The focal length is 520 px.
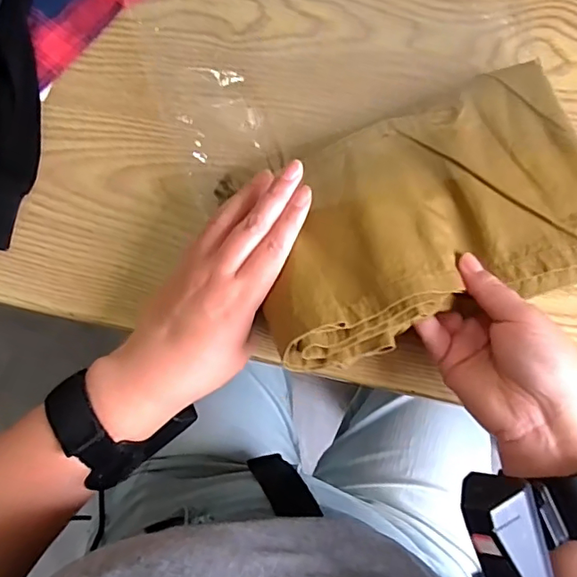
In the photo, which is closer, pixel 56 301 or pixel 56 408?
pixel 56 408

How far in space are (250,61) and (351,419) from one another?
0.40 meters

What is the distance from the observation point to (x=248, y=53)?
421 millimetres

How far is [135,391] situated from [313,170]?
177 millimetres

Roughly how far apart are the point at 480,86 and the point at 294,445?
0.42 m

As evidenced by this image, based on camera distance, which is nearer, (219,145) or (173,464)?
(219,145)

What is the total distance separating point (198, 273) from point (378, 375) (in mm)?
138

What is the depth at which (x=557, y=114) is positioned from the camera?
0.35 metres

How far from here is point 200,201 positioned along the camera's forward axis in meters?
0.38

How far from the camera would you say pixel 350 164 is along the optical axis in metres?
0.35

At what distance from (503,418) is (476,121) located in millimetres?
192

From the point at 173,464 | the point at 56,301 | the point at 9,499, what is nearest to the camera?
the point at 9,499

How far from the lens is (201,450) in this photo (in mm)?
539

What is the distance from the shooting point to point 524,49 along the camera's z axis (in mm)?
425

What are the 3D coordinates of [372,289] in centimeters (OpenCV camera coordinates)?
(4.9, 0.1, 30.0)

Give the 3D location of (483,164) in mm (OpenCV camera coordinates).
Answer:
(126, -79, 335)

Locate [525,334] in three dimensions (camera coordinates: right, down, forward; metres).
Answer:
(0.131, 0.026, 0.283)

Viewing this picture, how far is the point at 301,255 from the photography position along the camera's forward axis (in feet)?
1.03

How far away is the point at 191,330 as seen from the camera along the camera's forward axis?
304 millimetres

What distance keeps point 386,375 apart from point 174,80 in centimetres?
27.0

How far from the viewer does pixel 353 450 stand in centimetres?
56.7

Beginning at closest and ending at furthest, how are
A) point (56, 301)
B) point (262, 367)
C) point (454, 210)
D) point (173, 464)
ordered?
point (454, 210), point (56, 301), point (173, 464), point (262, 367)

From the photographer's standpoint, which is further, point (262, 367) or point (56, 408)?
point (262, 367)
